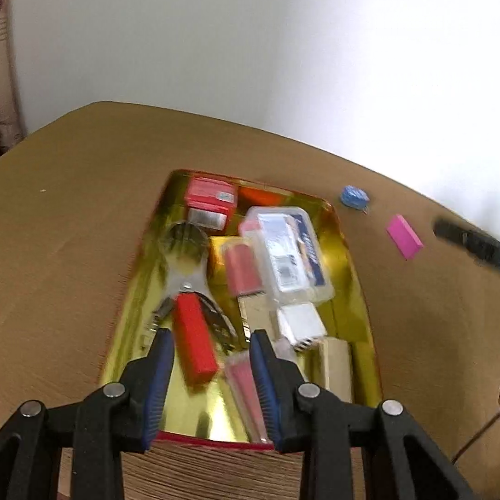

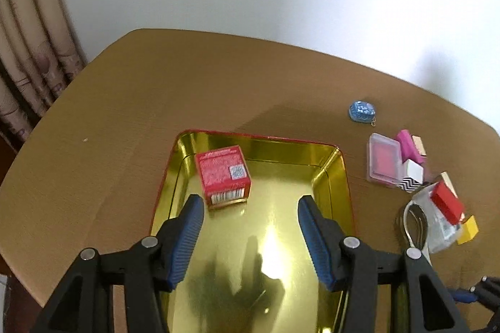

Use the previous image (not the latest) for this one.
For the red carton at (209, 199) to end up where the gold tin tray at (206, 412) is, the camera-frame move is 1 mm to the left, 168 mm down and 93 mm back.
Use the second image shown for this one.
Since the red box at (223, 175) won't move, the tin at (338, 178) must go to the left in the image to meet it.
